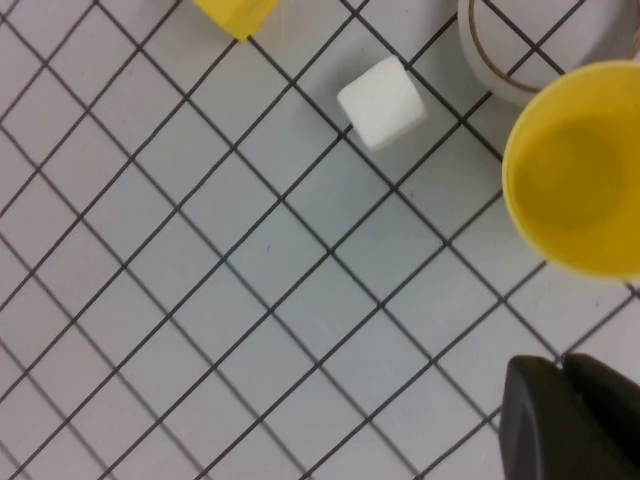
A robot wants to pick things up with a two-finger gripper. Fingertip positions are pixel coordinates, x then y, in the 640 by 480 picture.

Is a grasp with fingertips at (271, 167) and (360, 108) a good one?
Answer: No

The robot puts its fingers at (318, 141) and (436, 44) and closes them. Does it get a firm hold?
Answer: Yes

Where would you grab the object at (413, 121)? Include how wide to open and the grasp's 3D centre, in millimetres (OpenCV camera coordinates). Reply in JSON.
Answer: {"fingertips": [[341, 141], [434, 78]], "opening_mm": 57, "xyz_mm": [34, -71, 319]}

